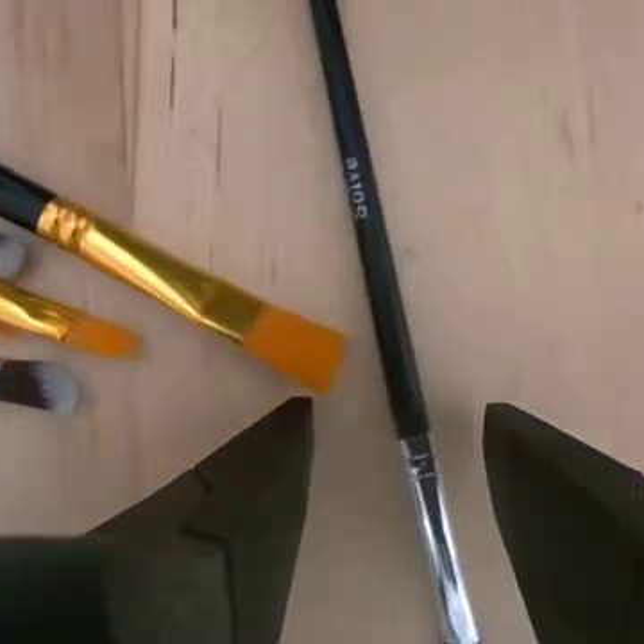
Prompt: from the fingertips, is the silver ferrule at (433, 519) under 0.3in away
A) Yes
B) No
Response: B) No

